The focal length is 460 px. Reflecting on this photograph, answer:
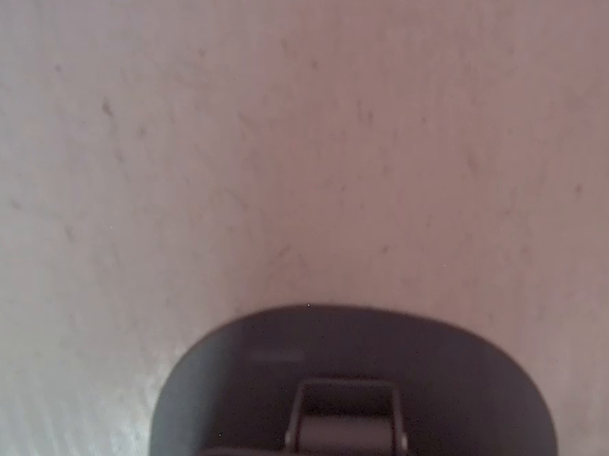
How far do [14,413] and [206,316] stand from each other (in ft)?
0.156

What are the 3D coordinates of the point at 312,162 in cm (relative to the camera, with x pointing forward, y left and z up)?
(8.1, -0.2, 1.0)

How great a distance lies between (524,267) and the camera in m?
0.081

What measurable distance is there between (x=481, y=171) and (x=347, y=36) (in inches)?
1.20

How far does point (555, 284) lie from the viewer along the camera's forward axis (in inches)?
3.19

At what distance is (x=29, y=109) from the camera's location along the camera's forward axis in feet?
0.275

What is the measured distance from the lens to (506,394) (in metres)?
0.084

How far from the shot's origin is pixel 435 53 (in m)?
0.074

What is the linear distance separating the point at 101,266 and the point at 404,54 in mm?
65

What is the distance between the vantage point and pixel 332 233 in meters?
0.083

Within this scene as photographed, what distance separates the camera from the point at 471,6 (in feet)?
0.235

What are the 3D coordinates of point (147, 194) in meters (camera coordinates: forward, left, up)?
(0.085, 0.027, 0.005)

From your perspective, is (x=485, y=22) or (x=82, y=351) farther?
(x=82, y=351)

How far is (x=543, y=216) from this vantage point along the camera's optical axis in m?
0.078

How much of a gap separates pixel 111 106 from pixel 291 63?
31 mm

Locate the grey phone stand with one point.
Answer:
[357,415]

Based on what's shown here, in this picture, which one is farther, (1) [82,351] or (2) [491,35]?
(1) [82,351]
